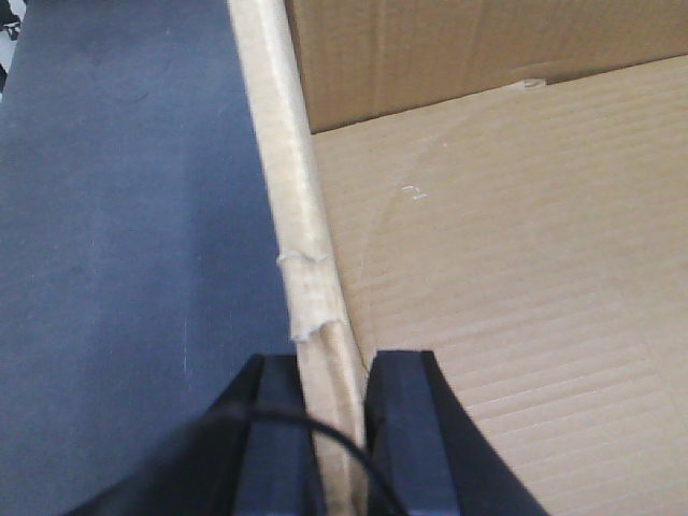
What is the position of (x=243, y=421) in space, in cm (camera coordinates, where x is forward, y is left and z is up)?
(7.9, 1.3, -2.8)

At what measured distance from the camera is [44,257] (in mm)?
536

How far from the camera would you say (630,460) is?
0.827ft

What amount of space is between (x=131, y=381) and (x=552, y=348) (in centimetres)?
35.1

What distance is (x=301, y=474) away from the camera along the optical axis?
0.237 ft

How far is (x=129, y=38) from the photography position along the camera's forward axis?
71.8 cm

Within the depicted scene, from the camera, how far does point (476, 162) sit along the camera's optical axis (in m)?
0.32

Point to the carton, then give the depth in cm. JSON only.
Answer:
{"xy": [485, 281], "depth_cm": 28.9}

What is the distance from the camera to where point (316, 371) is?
0.09 meters

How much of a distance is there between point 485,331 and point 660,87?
198 millimetres

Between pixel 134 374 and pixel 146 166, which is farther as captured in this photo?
pixel 146 166

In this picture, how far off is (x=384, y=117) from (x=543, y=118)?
98mm

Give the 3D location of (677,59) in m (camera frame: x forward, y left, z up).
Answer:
(0.344, -0.223, 0.113)

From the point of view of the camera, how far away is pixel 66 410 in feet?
1.49

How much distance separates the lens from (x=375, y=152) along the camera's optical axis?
0.32 meters

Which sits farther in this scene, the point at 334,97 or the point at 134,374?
the point at 134,374

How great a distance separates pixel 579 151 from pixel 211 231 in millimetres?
356

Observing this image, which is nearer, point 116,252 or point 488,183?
point 488,183
